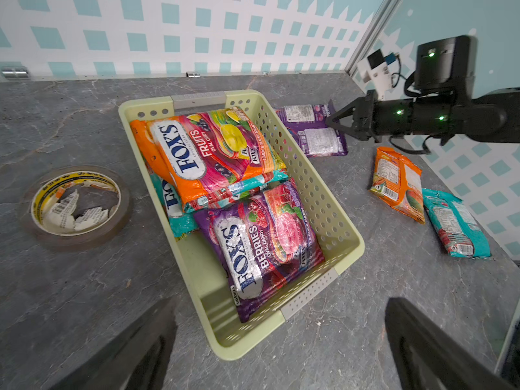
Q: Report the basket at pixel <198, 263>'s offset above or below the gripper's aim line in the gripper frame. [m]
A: 0.12 metres down
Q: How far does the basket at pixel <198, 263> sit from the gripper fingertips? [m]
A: 0.22 metres
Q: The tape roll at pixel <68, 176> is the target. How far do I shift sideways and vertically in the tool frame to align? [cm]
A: 26 centimetres to the left, 2 centimetres down
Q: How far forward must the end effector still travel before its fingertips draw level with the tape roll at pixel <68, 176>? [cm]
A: 18 centimetres
